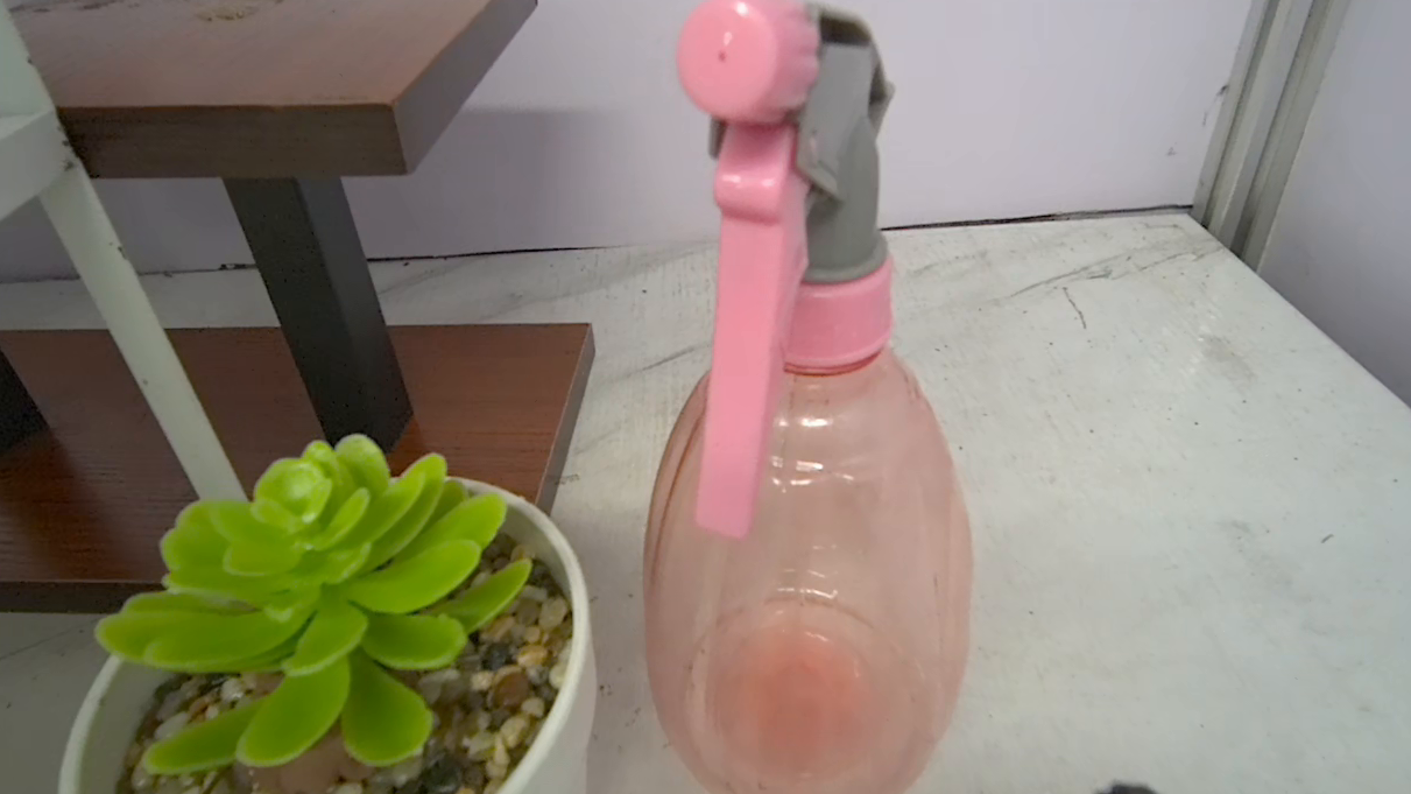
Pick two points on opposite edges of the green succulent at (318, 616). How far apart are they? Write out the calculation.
Actual size ≈ 4.9 cm
Opposite edges: (262, 478), (379, 765)
Size in the image = √((379 - 262)² + (765 - 478)²) = 310 px
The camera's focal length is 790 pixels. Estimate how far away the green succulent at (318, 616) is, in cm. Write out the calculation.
Depth = focal length · actual size / size in the image = 790 · 4.9 / 310 = 12.5 cm
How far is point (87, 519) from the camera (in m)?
0.287
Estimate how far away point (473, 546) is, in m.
0.134
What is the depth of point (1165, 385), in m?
0.345
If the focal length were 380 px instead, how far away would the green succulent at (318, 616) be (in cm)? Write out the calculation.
Depth = focal length · actual size / size in the image = 380 · 4.9 / 310 = 6.0 cm
